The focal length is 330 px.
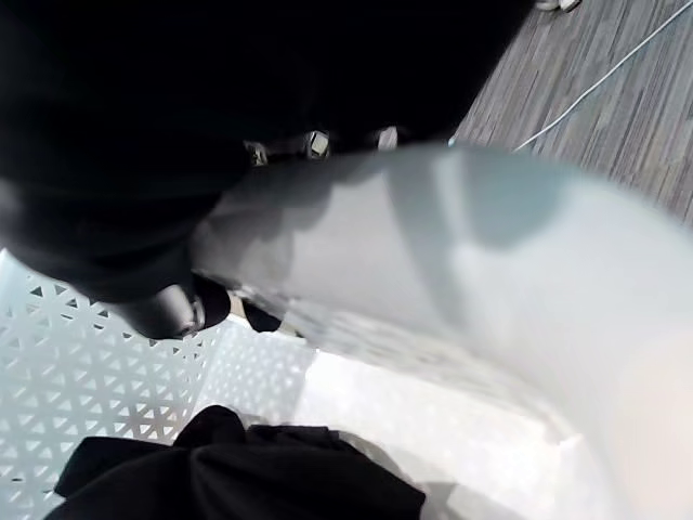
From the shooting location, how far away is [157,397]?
263mm

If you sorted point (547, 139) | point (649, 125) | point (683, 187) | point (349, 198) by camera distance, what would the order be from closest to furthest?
point (349, 198), point (683, 187), point (649, 125), point (547, 139)

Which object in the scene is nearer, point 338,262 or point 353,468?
point 338,262

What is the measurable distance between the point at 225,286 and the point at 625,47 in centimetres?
131.4

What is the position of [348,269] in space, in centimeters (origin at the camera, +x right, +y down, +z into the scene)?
(0.2, -0.1, 6.8)

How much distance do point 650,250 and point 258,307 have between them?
0.10 m

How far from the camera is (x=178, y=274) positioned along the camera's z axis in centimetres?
8.5

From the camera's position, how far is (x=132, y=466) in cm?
13.5

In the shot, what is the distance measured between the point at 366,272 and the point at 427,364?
0.315ft

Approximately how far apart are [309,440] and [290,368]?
3.62 inches

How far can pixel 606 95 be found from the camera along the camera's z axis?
34.87 inches

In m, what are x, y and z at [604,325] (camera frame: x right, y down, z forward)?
(0.042, 0.008, 0.052)

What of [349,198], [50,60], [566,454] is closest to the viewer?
[50,60]

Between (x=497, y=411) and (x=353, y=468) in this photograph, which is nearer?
(x=353, y=468)

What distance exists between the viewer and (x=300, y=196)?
67 mm

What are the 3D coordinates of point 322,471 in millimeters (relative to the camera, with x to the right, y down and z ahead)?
(-7, 85, 141)

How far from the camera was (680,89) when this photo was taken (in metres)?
0.71

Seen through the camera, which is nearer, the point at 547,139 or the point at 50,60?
the point at 50,60

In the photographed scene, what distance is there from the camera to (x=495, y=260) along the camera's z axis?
5.6cm

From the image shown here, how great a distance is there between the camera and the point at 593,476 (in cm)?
15.3

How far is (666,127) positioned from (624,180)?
134 millimetres

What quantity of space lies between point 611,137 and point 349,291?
1.09 m

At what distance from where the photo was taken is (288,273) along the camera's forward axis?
8.0 cm
